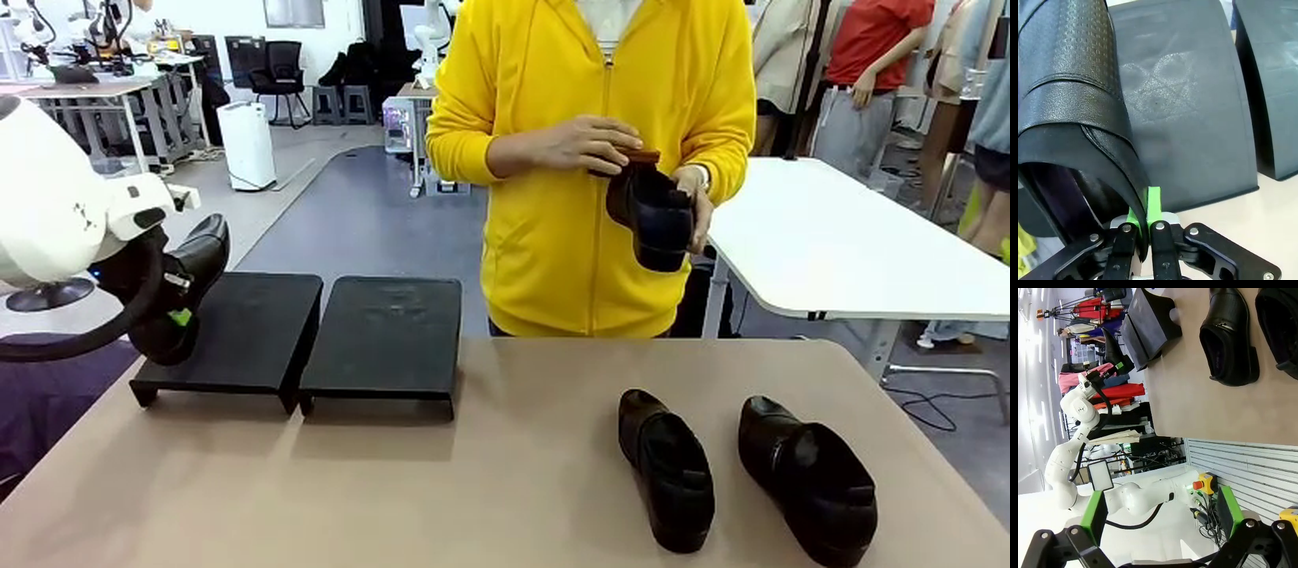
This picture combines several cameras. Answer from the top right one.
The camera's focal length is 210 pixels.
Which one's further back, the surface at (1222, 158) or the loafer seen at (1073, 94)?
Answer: the surface at (1222, 158)
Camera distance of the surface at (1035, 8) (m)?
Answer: approx. 0.101 m
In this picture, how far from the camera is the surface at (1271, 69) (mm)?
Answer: approx. 225 mm
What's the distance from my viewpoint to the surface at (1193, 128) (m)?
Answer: approx. 0.224 m
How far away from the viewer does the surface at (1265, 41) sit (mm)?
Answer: approx. 221 mm
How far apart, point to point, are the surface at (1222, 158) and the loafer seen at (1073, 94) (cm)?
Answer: approx. 18.2 cm
